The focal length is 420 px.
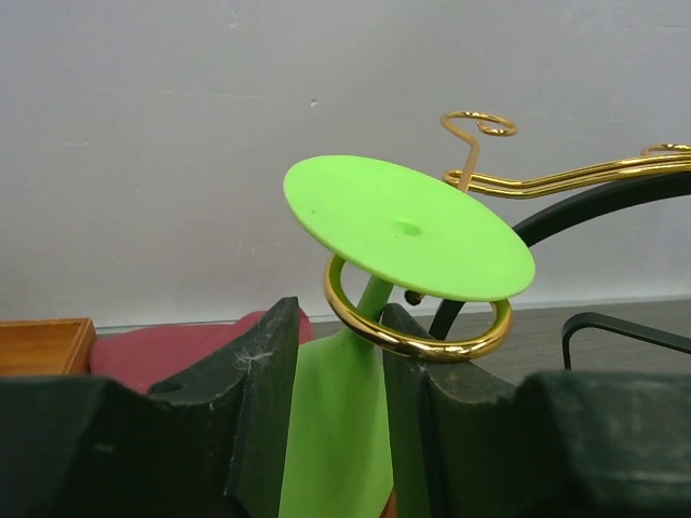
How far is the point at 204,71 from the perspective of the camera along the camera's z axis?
0.343 meters

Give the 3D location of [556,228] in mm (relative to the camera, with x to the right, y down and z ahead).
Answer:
(88, -14, 176)

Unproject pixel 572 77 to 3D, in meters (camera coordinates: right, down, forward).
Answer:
(0.222, -0.180, 0.411)

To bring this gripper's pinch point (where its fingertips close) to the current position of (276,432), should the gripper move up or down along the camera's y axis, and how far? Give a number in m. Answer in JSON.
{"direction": "down", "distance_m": 0.026}

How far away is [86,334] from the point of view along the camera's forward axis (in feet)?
1.208

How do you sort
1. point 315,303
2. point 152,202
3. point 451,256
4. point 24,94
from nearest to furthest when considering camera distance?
1. point 451,256
2. point 24,94
3. point 152,202
4. point 315,303

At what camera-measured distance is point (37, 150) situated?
13.66 inches

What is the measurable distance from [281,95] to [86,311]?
298 mm

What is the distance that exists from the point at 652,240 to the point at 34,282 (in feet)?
2.397

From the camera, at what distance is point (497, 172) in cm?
45.3

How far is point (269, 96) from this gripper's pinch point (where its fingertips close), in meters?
0.274

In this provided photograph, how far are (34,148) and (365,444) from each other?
365 millimetres

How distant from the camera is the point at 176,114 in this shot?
0.355 m

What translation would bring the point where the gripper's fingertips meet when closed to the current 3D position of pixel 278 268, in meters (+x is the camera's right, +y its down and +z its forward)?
(-0.071, -0.009, 0.310)

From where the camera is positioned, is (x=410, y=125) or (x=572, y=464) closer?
(x=572, y=464)

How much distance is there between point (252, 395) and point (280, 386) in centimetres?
3.4

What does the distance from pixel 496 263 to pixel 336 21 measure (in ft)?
0.999

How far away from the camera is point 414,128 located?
40.7 cm

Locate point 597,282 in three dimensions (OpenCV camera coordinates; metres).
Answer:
(0.348, 0.030, 0.581)

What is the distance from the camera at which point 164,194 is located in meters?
0.390

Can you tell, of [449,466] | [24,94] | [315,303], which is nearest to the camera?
[449,466]

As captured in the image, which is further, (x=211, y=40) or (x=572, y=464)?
(x=211, y=40)

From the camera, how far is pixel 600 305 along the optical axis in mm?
569

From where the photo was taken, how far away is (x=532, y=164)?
17.97 inches

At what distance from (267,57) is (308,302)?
0.260m

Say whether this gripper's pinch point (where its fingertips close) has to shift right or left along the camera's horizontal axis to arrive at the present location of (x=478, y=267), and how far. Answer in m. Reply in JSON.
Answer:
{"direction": "right", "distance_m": 0.037}

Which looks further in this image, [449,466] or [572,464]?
[449,466]
